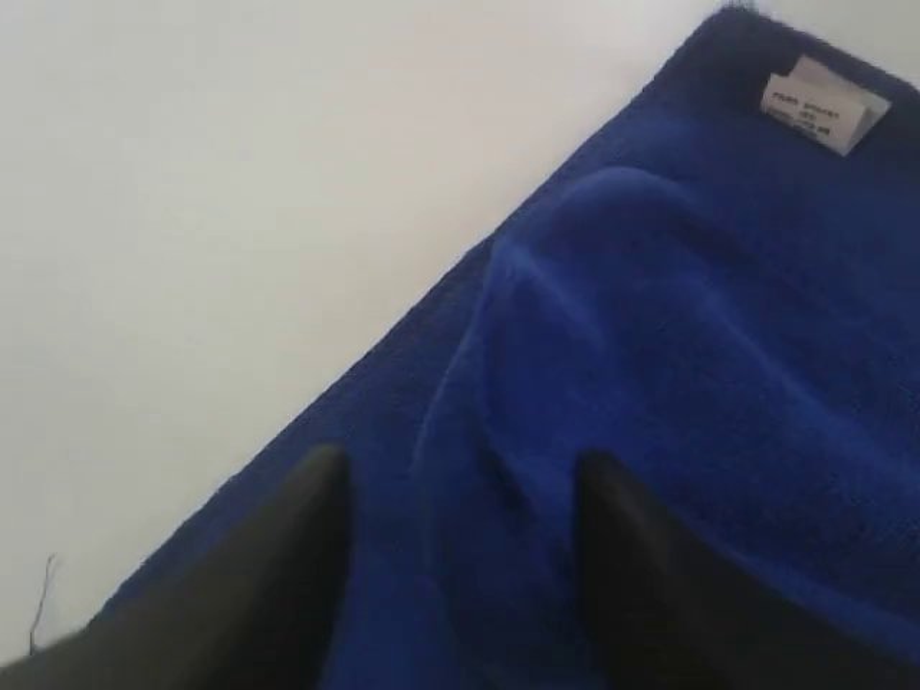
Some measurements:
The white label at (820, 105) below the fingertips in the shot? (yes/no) No.
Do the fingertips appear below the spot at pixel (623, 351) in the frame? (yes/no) Yes.
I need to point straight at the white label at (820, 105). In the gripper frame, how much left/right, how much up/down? 97 mm to the right / 58 mm up.
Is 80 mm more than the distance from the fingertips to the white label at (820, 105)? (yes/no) No.
